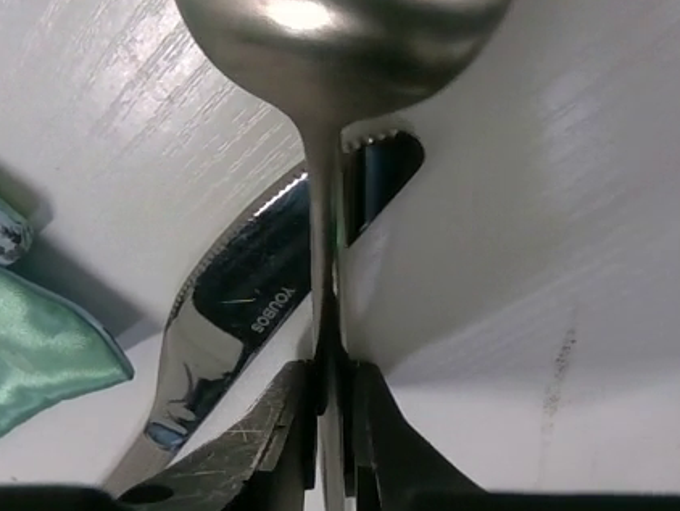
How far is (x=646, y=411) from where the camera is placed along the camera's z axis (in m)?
0.141

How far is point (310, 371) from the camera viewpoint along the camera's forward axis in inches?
5.51

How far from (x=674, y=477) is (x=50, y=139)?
16.4cm

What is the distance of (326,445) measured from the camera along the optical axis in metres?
0.156

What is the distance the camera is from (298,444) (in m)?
0.118

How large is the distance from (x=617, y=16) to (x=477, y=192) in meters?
0.035

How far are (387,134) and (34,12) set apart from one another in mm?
60

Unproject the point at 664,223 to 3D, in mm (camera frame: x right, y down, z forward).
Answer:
(58, -6, 110)

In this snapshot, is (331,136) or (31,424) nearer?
(331,136)

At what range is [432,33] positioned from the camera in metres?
0.085

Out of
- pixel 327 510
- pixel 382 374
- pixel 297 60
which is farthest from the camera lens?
pixel 327 510

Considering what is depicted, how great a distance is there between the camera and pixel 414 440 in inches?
3.72

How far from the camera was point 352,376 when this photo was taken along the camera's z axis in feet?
0.461

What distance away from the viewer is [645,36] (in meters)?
0.092

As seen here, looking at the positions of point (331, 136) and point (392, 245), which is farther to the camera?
point (392, 245)

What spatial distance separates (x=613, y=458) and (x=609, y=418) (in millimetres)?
17

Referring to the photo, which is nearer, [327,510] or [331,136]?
[331,136]

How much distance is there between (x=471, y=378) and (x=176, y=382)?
7.3 cm

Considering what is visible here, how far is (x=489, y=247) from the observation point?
120 mm

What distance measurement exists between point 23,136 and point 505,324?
0.101 m

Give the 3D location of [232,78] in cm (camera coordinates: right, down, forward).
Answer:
(-1.6, -2.6, 9.7)

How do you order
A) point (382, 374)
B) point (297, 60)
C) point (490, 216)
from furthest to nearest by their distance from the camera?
point (382, 374) > point (490, 216) > point (297, 60)

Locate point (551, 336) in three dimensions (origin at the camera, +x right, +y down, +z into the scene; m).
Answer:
(0.045, 0.017, 0.131)
